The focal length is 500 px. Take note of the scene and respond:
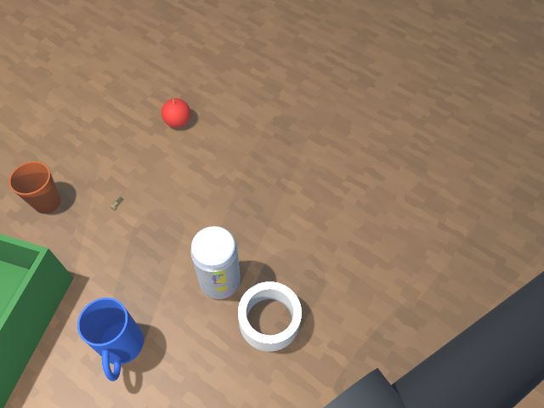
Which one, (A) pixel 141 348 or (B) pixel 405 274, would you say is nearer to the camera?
(A) pixel 141 348

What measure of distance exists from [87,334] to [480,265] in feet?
2.210

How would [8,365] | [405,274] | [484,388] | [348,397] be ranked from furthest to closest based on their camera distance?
[405,274] > [8,365] > [484,388] > [348,397]

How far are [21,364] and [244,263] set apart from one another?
0.388m

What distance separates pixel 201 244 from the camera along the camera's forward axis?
750mm

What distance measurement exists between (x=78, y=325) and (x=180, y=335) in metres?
0.172

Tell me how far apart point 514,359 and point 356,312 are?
527mm

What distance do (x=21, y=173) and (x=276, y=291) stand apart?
50.4 centimetres

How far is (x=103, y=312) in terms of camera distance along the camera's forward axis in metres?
0.773

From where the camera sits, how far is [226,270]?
0.760m

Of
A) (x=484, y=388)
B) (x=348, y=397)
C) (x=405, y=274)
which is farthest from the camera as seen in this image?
(x=405, y=274)

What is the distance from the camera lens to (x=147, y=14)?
1.224 meters

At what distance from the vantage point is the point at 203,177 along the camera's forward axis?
3.228 feet

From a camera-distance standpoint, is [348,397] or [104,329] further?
[104,329]

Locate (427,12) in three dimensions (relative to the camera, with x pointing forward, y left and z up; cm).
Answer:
(124.5, -38.7, 47.9)

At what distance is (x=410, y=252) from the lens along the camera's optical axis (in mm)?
907

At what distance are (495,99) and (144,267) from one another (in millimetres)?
827

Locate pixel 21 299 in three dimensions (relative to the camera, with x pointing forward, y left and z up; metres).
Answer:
(0.735, 0.369, -0.141)

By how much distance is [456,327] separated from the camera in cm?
83.8

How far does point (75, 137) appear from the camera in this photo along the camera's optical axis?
1.029 metres

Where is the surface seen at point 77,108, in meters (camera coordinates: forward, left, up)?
(1.068, 0.416, 0.205)

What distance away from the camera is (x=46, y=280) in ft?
2.581
